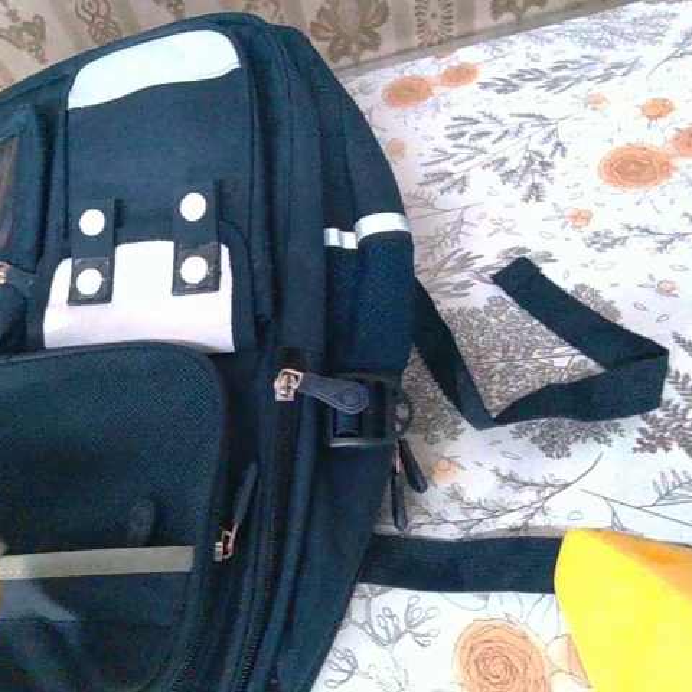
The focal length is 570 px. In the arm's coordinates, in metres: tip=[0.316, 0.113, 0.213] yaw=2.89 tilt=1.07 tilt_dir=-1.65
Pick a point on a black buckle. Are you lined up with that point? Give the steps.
Black buckle: at (382, 424)
Where the gripper would land, going straight down: (408, 665)
Offset right in the image ≈ 0.008 m (as if seen from straight overhead; perspective puts the point's pixel left of the landing spot)
Offset up in the image ≈ 0.088 m
Image right, in the arm's axes = (cos(yaw), sin(yaw)) = (cos(2.89), sin(2.89)) = (-0.969, 0.249)
Image up, in the arm's axes = (-sin(yaw), cos(yaw)) = (-0.249, -0.969)
Move = offset right * image right + offset up * image up = 0.008 * (-0.969, 0.249) + 0.088 * (-0.249, -0.969) = (-0.030, -0.083) m
Goal = tip + move = (0.316, 0.113) + (-0.030, -0.083) = (0.286, 0.030) m
Length of the move = sqrt((-0.030)^2 + (-0.083)^2) = 0.088 m
Lined up (within 0.02 m)? 0.088 >= 0.02, so no
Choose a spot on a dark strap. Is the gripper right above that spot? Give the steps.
Dark strap: at (398, 561)
Where the gripper would land, going straight down: (408, 665)
Offset right in the image ≈ 0.002 m
Offset up in the image ≈ 0.044 m
Image right, in the arm's axes = (cos(yaw), sin(yaw)) = (cos(2.89), sin(2.89)) = (-0.969, 0.249)
Image up, in the arm's axes = (-sin(yaw), cos(yaw)) = (-0.249, -0.969)
Move = offset right * image right + offset up * image up = 0.002 * (-0.969, 0.249) + 0.044 * (-0.249, -0.969) = (-0.013, -0.042) m
Goal = tip + move = (0.316, 0.113) + (-0.013, -0.042) = (0.303, 0.071) m
Length of the move = sqrt((-0.013)^2 + (-0.042)^2) = 0.044 m
Lined up (within 0.02 m)? 0.044 >= 0.02, so no
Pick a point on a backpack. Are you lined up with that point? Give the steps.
Backpack: at (165, 309)
Where the gripper would land, going straight down: (408, 665)
Offset right in the image ≈ -0.086 m
Offset up in the image ≈ 0.150 m
Image right, in the arm's axes = (cos(yaw), sin(yaw)) = (cos(2.89), sin(2.89)) = (-0.969, 0.249)
Image up, in the arm's axes = (-sin(yaw), cos(yaw)) = (-0.249, -0.969)
Move = offset right * image right + offset up * image up = -0.086 * (-0.969, 0.249) + 0.150 * (-0.249, -0.969) = (0.046, -0.167) m
Goal = tip + move = (0.316, 0.113) + (0.046, -0.167) = (0.362, -0.054) m
Length of the move = sqrt(0.046^2 + (-0.167)^2) = 0.173 m
Lined up (within 0.02 m)? 0.173 >= 0.02, so no
